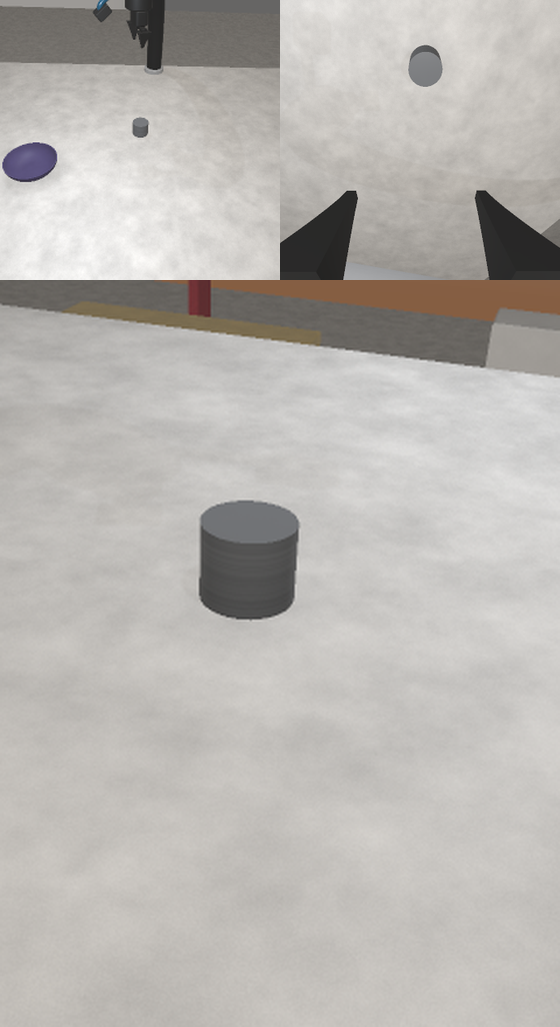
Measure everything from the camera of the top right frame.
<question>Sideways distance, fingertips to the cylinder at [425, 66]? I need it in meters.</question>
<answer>Looks like 0.015 meters right.</answer>
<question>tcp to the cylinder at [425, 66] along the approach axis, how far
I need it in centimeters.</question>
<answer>About 27.9 centimeters.</answer>
